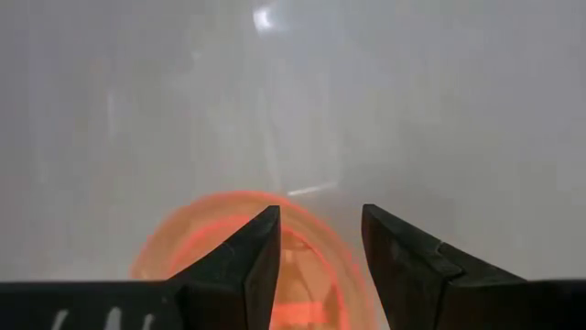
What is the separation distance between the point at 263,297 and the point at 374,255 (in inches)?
1.46

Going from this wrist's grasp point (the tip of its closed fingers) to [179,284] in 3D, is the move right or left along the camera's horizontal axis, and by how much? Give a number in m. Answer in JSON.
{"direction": "left", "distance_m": 0.024}

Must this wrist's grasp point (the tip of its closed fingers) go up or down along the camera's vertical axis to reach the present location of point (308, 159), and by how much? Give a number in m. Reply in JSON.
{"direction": "up", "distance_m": 0.024}

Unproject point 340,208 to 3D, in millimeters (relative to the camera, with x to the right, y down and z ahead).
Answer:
(29, 27, 194)

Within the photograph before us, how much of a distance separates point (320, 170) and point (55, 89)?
229mm

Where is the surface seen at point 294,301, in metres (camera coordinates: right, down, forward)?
(-0.001, 0.088, 0.196)

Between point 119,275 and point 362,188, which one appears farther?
point 119,275

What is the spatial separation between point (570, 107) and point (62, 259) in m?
0.368

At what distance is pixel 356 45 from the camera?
19.7 cm

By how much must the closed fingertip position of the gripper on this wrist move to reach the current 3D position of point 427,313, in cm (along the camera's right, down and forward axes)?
(1.8, 1.2, -4.7)

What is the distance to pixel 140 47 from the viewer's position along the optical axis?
8.95 inches

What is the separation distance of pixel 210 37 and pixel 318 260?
176 mm

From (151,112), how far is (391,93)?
0.174 meters

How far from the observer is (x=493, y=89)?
0.590ft

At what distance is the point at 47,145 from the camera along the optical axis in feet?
0.789

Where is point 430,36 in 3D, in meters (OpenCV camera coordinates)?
(0.087, -0.084, 0.188)

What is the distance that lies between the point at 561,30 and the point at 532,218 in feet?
0.369

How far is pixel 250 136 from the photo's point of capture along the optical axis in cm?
20.8

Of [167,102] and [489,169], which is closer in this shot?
[489,169]

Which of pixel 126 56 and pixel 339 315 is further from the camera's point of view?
pixel 126 56

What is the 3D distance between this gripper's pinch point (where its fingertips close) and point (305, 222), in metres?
0.089

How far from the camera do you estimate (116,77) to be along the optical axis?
23.0 centimetres

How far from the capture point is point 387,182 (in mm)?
189

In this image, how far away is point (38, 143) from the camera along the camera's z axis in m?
0.242

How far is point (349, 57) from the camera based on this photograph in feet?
0.647
